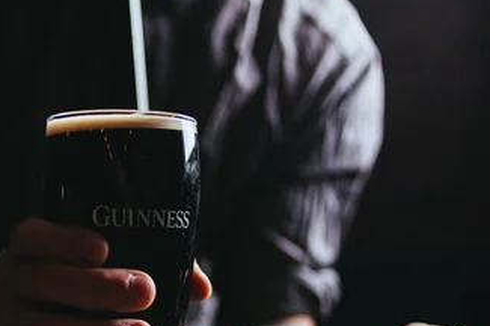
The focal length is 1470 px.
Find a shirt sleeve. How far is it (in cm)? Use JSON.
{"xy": [306, 190], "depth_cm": 126.3}
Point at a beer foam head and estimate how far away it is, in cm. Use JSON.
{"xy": [118, 121], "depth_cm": 74.7}
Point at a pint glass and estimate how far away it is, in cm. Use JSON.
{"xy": [139, 234], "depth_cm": 75.3}
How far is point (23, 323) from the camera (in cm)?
81.3
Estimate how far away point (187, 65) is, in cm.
124.2
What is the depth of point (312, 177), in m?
1.27
